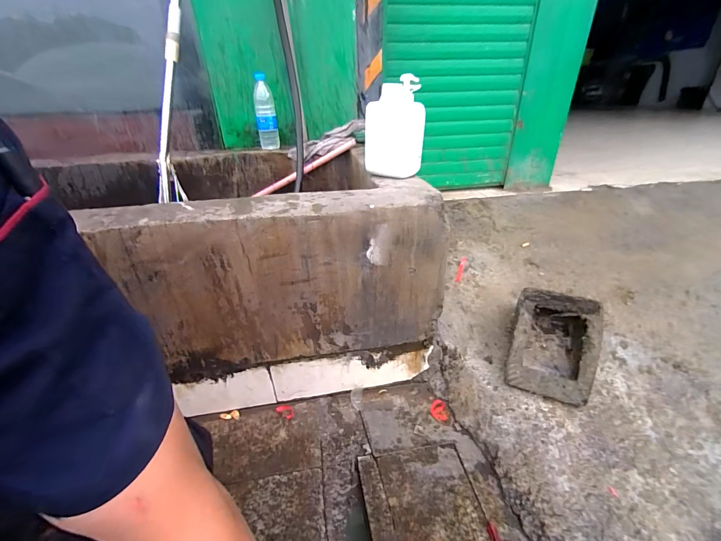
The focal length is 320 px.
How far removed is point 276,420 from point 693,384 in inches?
38.15

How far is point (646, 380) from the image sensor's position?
2.420ft

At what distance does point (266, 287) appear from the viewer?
0.647m

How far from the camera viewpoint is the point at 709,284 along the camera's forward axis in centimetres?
95.7

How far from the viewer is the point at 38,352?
15.0cm

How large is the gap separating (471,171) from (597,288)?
735 mm

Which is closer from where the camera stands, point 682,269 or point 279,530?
point 279,530

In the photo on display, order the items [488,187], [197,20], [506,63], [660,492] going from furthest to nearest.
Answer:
[488,187] > [506,63] > [197,20] > [660,492]

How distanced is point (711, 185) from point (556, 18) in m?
1.102

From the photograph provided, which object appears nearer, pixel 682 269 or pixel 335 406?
pixel 335 406

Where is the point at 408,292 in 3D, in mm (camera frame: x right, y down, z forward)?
(105, 49, 704)

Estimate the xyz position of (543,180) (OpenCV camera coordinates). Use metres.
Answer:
(0.828, -0.409, 1.455)

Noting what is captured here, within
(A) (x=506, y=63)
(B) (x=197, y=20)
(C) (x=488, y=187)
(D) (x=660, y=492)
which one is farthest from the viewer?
(C) (x=488, y=187)

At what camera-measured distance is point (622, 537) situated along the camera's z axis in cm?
53.2

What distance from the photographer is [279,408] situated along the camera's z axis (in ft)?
2.689

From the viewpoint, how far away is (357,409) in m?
0.816

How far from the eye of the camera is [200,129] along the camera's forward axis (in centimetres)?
130.8

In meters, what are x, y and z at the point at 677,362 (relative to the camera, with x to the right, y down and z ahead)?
(0.757, 0.219, 0.766)

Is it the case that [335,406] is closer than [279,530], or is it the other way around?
[279,530]

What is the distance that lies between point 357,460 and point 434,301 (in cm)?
39.1

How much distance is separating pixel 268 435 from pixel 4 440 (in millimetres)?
686

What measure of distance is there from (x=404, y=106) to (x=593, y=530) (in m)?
0.879

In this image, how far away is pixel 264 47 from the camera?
3.233ft
